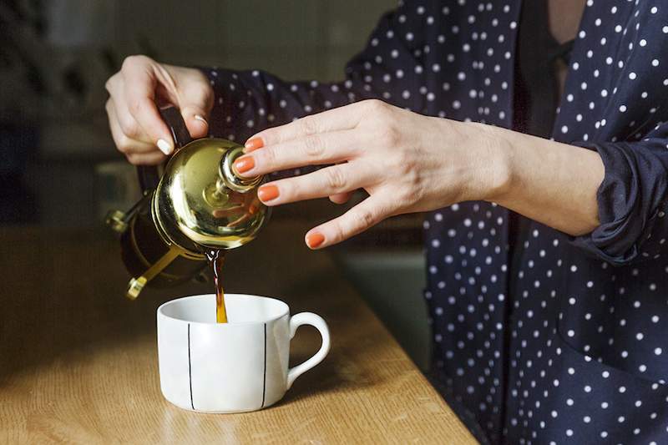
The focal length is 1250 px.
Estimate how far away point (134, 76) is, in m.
0.98
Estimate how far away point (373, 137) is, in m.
0.80
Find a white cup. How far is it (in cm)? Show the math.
Pixel: (230, 352)
Endpoints: (158, 359), (328, 342)
Apparent size = √((328 - 158)² + (359 - 342)²) = 171 px
True size ≈ 11.3 cm
Depth = focal length × true size / apparent size = 1250 × 11.3 / 171 = 82.6 cm
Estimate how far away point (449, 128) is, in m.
0.83
